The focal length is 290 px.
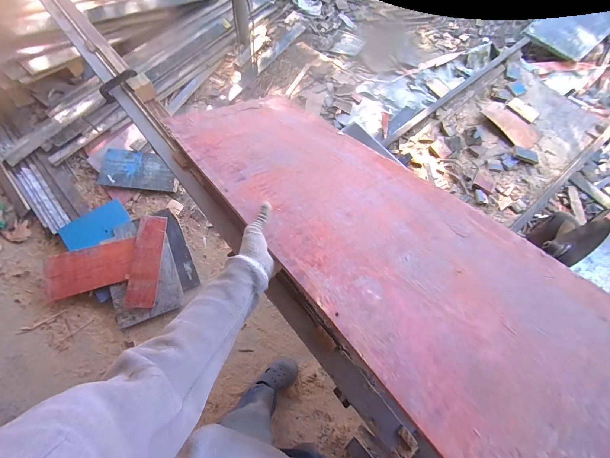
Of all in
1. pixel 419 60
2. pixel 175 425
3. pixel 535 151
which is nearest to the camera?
pixel 175 425

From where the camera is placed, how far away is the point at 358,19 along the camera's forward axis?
2.338 m

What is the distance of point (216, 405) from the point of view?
4.282 ft

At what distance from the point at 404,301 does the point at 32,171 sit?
2136 mm

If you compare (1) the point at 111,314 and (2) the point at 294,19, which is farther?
(2) the point at 294,19

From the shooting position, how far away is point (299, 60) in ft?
6.571

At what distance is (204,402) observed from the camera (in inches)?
13.87

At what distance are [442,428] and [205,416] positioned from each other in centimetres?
127.5

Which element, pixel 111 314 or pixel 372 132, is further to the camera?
pixel 372 132

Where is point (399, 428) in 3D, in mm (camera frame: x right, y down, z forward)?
(197, 413, 594)

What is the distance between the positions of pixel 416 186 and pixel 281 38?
6.302 ft

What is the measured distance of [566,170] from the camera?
95.5cm

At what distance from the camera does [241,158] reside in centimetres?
77.3

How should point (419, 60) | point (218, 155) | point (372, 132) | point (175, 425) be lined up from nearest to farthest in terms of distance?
point (175, 425)
point (218, 155)
point (372, 132)
point (419, 60)

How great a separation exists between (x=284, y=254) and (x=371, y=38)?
2.410 metres

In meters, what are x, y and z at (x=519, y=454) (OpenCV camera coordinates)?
(0.258, 0.271, 0.344)

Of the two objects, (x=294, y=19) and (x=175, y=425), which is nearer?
(x=175, y=425)

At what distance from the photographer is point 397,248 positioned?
1.833ft

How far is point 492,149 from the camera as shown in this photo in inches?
39.86

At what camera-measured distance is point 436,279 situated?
0.513 m

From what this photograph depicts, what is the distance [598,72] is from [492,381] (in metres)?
2.625

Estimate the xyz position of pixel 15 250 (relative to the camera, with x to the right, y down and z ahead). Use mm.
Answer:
(-1540, 114, 1521)

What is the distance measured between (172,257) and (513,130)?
5.268 feet
